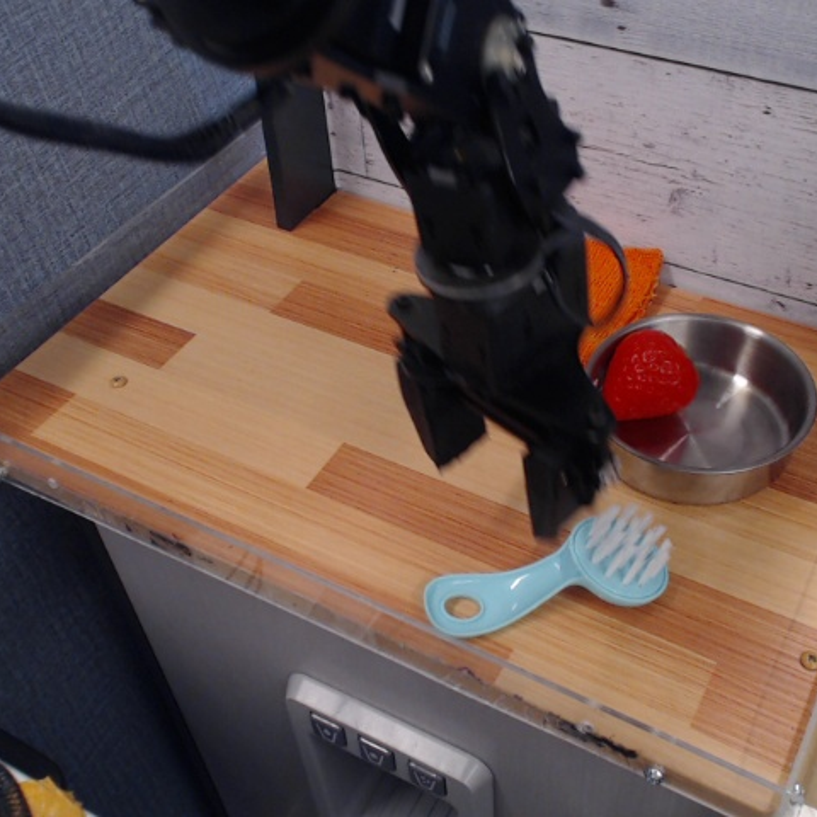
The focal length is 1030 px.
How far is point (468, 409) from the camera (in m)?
0.400
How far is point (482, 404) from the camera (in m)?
0.364
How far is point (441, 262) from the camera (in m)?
0.312
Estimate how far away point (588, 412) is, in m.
0.325
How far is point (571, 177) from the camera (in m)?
0.310
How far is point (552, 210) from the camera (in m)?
0.304
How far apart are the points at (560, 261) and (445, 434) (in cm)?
9.8
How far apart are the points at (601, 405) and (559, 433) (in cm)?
1.8
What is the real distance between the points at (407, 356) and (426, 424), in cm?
2.9
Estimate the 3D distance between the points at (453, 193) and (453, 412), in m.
0.121
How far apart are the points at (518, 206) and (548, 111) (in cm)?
2.9
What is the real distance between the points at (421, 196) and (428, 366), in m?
0.091
